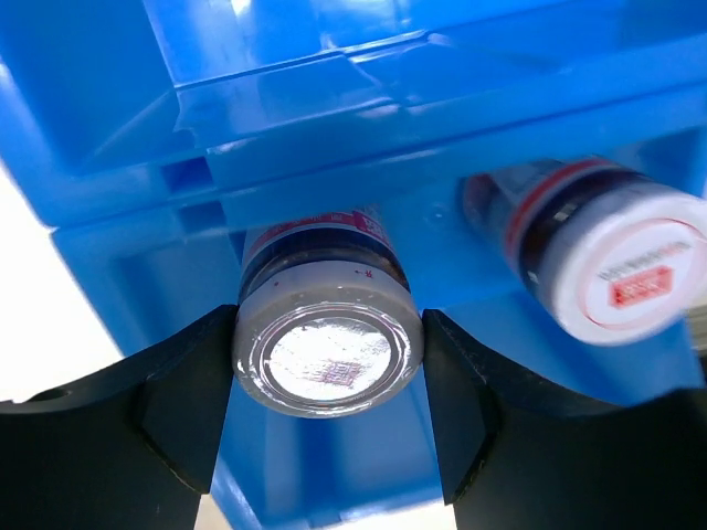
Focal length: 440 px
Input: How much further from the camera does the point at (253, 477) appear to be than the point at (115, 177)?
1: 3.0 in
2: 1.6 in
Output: 1
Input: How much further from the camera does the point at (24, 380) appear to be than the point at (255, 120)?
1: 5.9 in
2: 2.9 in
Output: 1
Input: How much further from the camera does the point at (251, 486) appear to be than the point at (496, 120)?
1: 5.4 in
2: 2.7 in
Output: 2
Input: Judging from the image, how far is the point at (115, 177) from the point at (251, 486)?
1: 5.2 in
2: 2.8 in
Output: 1
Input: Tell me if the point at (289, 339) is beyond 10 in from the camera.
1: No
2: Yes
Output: 1
